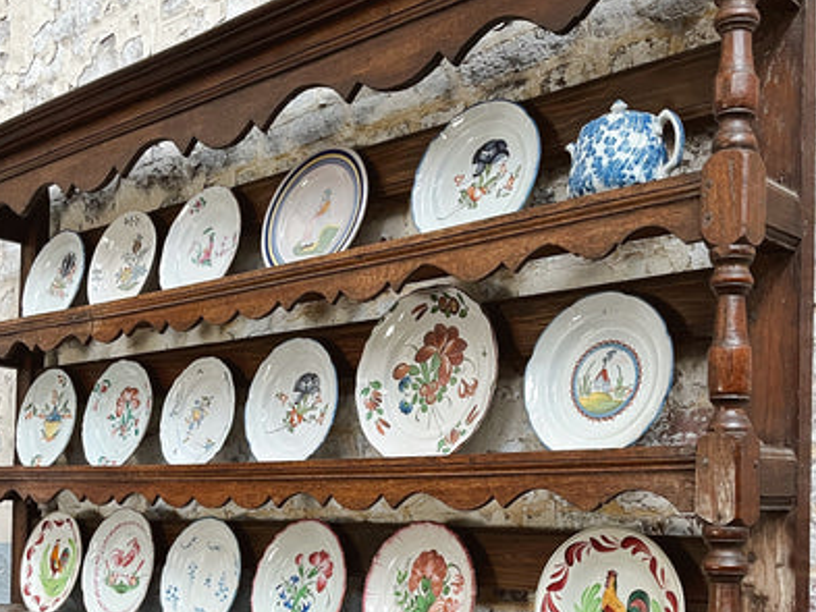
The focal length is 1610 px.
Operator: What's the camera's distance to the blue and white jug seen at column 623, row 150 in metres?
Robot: ~1.96 meters
